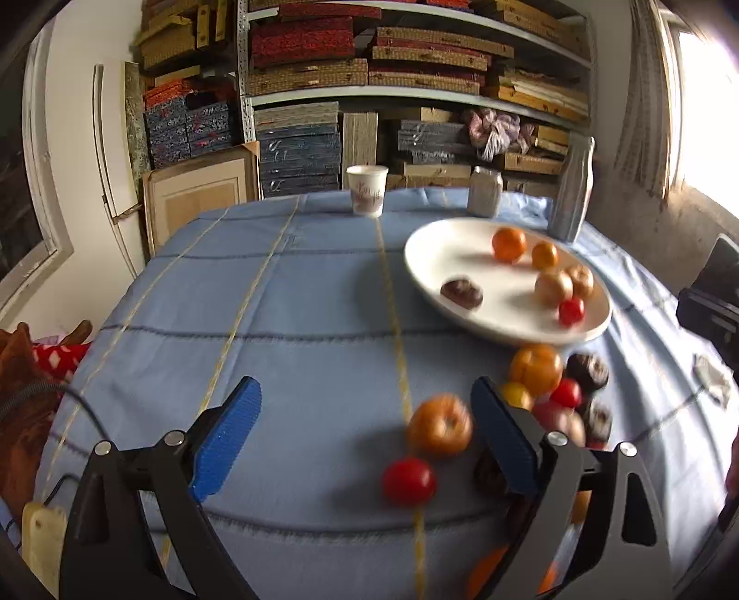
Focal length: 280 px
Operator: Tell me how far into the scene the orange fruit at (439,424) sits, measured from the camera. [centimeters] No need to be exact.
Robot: 15 centimeters
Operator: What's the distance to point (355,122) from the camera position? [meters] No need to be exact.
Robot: 1.13 meters
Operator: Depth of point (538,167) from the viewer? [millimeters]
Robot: 1118 millimeters
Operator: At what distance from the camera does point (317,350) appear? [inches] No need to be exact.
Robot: 10 inches
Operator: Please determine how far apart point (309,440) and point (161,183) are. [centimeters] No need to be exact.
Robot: 146 centimeters
